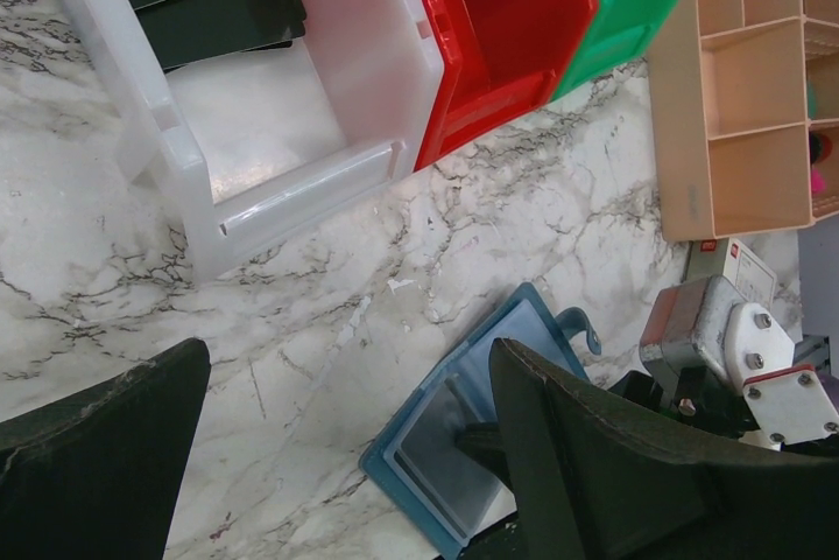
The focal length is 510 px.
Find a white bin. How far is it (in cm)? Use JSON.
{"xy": [273, 133], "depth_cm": 25.0}
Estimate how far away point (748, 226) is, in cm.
42.6
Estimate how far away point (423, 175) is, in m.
0.304
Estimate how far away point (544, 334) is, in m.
0.354
